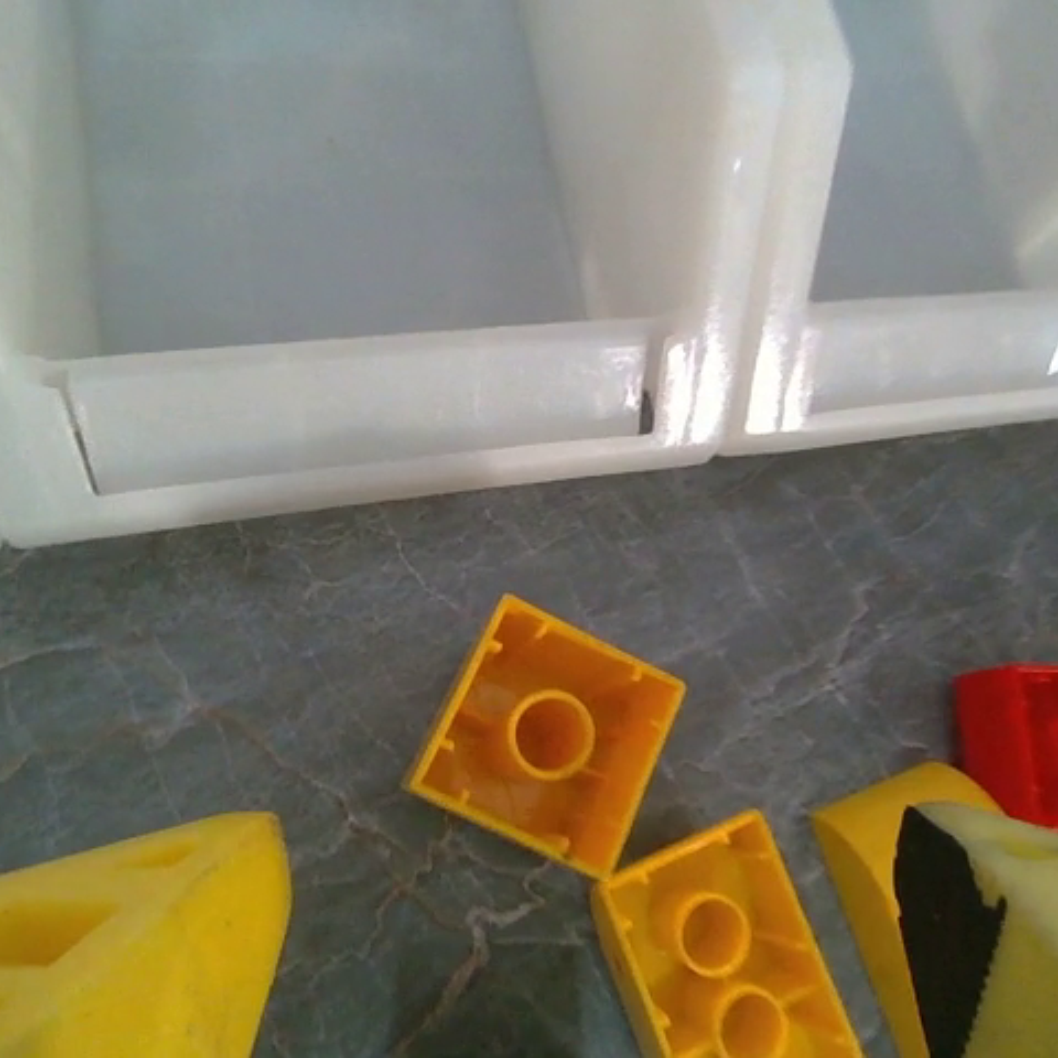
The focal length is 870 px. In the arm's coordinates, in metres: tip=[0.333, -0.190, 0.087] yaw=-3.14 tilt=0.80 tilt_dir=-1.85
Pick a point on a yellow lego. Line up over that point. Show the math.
Yellow lego: pixel (721, 975)
Where the gripper would land: (523, 841)
Error right in the picture ≈ 0.037 m
Error up in the picture ≈ -0.022 m
Picture right, in the arm's axes = (cos(yaw), sin(yaw)) = (cos(-3.14), sin(-3.14)) = (-1.000, -0.002)
Picture up, in the arm's axes = (-sin(yaw), cos(yaw)) = (0.002, -1.000)
Move = error right · picture right + error up · picture up = 0.037 · (-1.000, -0.002) + (-0.022) · (0.002, -1.000) = (-0.037, 0.022) m
Goal = tip + move = (0.333, -0.190) + (-0.037, 0.022) = (0.296, -0.168) m
Distance to move = √((-0.037)² + 0.022²) = 0.043 m
Lined up to begin with (within 0.02 m)? 0.043 ≥ 0.02, so no
